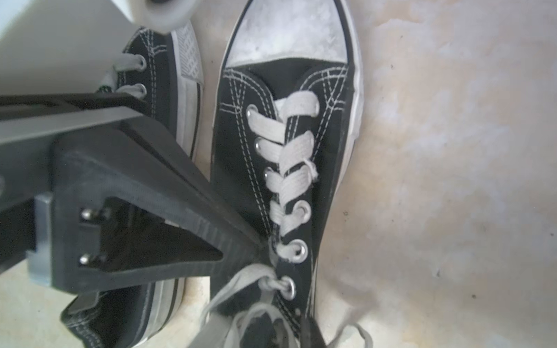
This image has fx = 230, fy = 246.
Can you see whether the surface at (x=262, y=330) or the surface at (x=255, y=196) is farther from the camera? Reply in plain English. The surface at (x=255, y=196).
From this vantage point, how far off is the surface at (x=346, y=256)? No need to be exact. Reply in plain English. Maybe 14 centimetres.
Please compare the surface at (x=479, y=191) and the surface at (x=110, y=190) and say which is nearer to the camera. Reply in plain English. The nearer one is the surface at (x=110, y=190).
Is distance camera to the surface at (x=153, y=326) smaller than 12 centimetres? Nope
How distant is the surface at (x=110, y=190) from the surface at (x=386, y=137)? No need to be exact. Reply in plain English. approx 13 centimetres
